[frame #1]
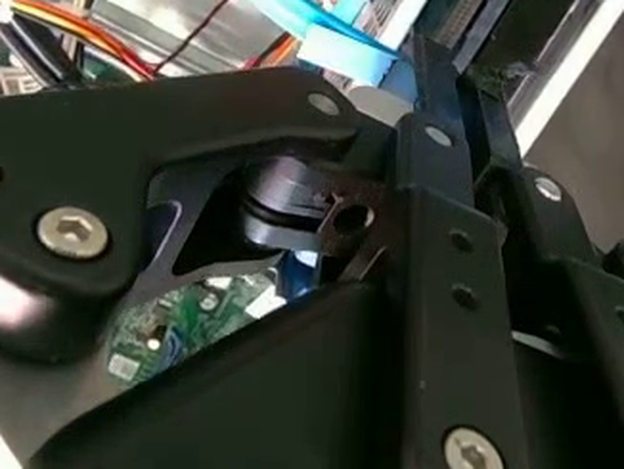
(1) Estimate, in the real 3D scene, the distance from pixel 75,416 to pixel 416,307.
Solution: around 3.4cm
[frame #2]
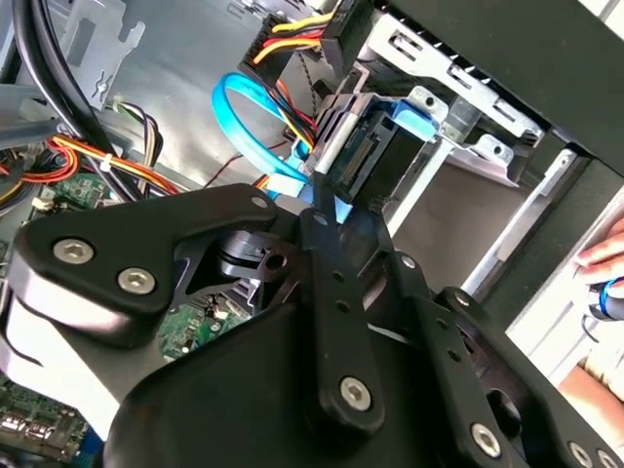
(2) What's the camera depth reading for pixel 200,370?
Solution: around 6.3cm
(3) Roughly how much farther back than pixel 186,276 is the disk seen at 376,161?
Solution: around 6.8cm
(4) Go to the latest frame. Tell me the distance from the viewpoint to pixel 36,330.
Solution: around 6.8cm
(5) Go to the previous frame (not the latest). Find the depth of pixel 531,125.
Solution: around 17.3cm
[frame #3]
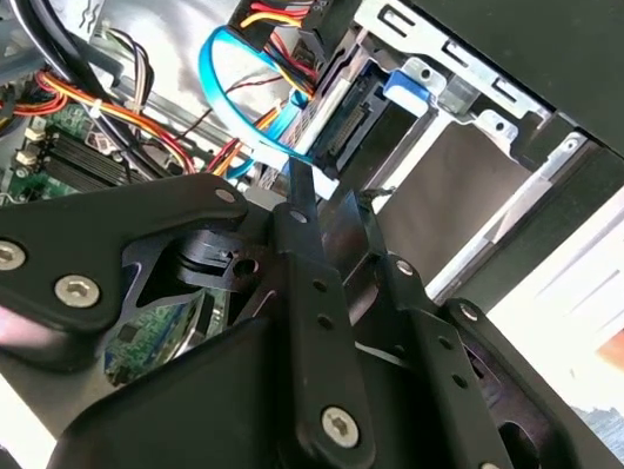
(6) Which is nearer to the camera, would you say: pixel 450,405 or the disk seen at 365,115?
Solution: pixel 450,405
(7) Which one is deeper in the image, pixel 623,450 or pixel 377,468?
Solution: pixel 623,450
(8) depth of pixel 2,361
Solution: around 6.4cm
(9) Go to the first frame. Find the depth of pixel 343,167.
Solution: around 11.0cm
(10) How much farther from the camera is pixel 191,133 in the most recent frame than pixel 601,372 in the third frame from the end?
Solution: 25.2cm
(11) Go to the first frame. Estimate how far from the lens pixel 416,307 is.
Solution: around 7.9cm
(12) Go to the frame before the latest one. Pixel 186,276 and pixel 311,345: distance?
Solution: around 3.9cm
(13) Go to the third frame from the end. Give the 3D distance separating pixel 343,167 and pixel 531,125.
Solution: around 8.0cm
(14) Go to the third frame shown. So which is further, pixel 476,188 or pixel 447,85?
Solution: pixel 476,188
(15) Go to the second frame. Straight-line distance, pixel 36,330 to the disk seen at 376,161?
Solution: around 12.9cm
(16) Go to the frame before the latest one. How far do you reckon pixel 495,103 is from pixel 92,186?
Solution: around 27.1cm
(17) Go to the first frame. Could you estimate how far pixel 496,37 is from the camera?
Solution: around 16.5cm
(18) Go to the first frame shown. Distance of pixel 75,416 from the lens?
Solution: around 7.2cm
